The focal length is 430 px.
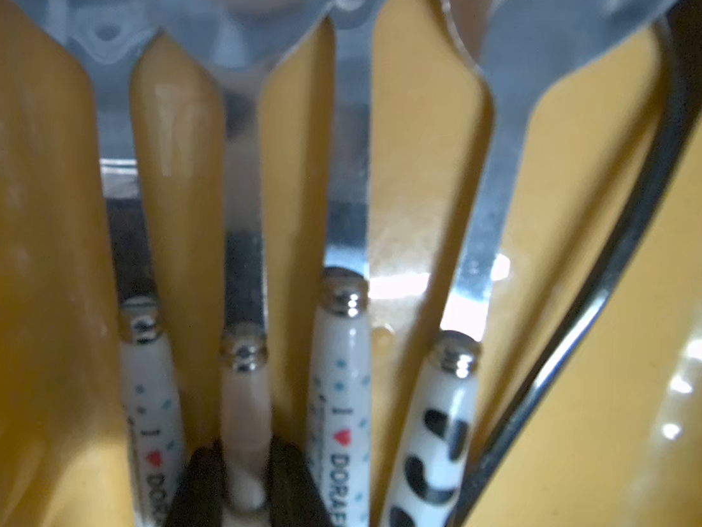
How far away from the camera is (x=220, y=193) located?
0.072m

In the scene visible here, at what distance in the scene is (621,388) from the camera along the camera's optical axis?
0.364 feet

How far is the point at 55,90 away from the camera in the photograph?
58 mm

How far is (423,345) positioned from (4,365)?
80 millimetres

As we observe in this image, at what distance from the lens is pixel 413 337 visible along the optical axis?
0.094 m

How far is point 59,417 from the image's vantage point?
79mm

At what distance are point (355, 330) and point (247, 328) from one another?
20 millimetres

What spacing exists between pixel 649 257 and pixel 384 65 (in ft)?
0.202

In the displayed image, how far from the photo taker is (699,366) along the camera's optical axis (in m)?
0.112

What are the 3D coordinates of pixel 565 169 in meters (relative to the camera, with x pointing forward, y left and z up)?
(0.084, -0.035, 0.016)

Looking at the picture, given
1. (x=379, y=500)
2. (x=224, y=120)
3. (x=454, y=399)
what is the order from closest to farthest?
(x=224, y=120) < (x=454, y=399) < (x=379, y=500)

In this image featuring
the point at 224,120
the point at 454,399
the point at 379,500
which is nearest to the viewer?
the point at 224,120

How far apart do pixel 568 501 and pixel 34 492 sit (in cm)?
12.2

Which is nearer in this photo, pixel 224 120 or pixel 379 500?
pixel 224 120

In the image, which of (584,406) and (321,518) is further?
(584,406)

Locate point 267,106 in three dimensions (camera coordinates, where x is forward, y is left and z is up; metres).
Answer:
(0.067, 0.014, 0.024)

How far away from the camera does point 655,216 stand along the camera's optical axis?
0.294 feet

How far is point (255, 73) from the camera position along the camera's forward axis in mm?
63

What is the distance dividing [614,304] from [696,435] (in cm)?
3.9

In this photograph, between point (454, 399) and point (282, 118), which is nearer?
point (282, 118)

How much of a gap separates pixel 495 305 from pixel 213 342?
0.183 ft

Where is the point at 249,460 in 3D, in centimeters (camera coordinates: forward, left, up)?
(8.5, 2.1, -3.6)

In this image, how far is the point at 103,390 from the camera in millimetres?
84
